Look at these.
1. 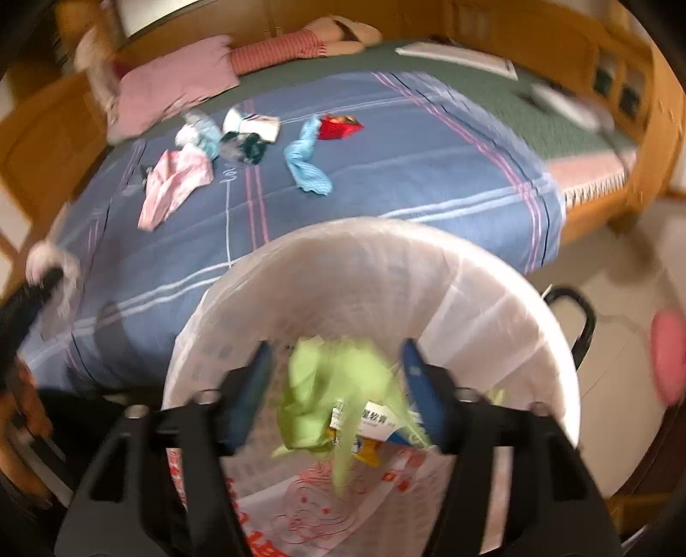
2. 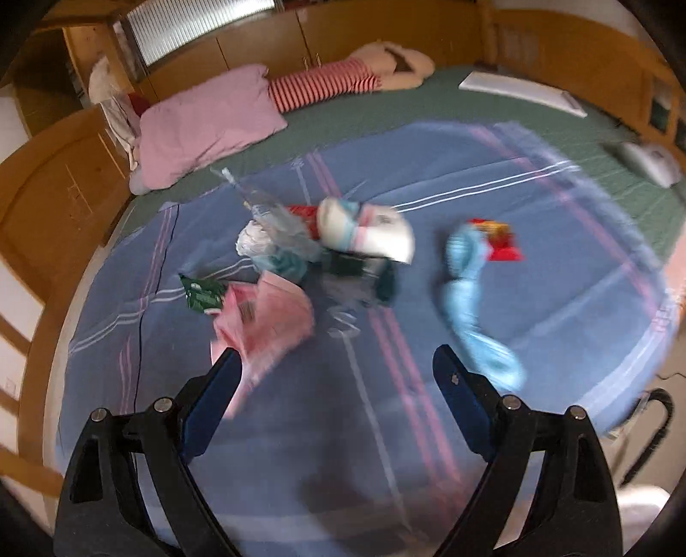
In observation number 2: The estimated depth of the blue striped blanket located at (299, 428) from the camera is 191 mm.
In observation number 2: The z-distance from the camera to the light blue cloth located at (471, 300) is 206 mm.
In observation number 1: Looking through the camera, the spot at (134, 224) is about 320 mm away.
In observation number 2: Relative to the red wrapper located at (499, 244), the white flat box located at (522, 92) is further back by 393 mm.
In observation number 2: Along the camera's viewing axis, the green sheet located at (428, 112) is 554 mm out.
